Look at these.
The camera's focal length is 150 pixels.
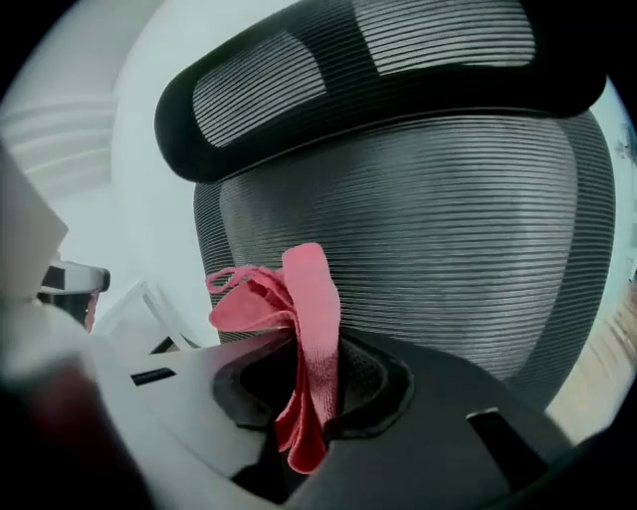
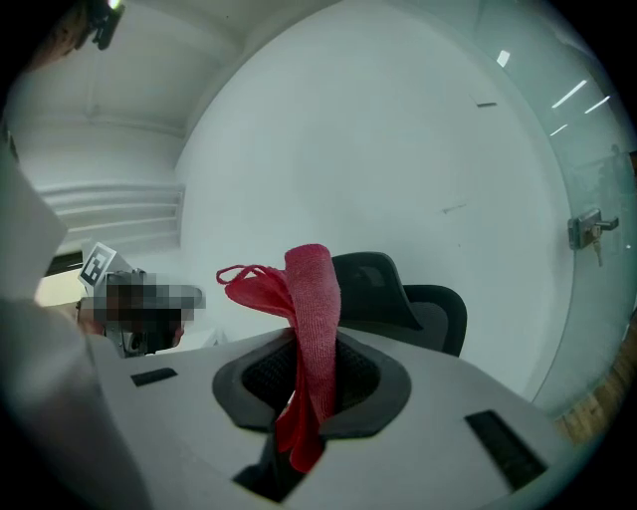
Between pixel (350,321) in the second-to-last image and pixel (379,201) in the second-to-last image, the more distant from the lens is pixel (350,321) in the second-to-last image.
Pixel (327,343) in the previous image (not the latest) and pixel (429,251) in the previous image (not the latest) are nine centimetres apart.
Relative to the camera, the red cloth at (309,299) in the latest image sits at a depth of nine centimetres.
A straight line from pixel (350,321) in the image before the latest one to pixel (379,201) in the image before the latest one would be nine centimetres long.
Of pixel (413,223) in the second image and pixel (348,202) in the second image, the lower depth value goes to pixel (413,223) in the second image.
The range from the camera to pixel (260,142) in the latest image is fifty-nine centimetres.
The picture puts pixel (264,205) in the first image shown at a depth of fourteen centimetres.
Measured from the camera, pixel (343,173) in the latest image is forty-five centimetres away.
